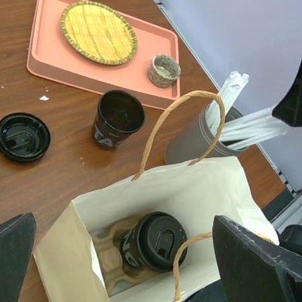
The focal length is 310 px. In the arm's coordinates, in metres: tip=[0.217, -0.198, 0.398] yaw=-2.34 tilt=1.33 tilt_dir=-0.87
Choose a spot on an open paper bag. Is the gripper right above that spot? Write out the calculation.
Open paper bag: at (229, 192)
Where the gripper would land: (35, 290)
Error right in the picture ≈ 0.192 m
Error up in the picture ≈ 0.101 m
Picture right, in the arm's axes = (cos(yaw), sin(yaw)) = (cos(-2.34), sin(-2.34)) = (-0.696, -0.718)
Picture up, in the arm's axes = (-sin(yaw), cos(yaw)) = (0.718, -0.696)
Move = error right × picture right + error up × picture up = 0.192 × (-0.696, -0.718) + 0.101 × (0.718, -0.696) = (-0.061, -0.208) m
Goal = tip + move = (0.217, -0.198) + (-0.061, -0.208) = (0.156, -0.406) m
Length of the move = √((-0.061)² + (-0.208)²) = 0.217 m
Lined up (within 0.02 m)? 0.217 ≥ 0.02, so no
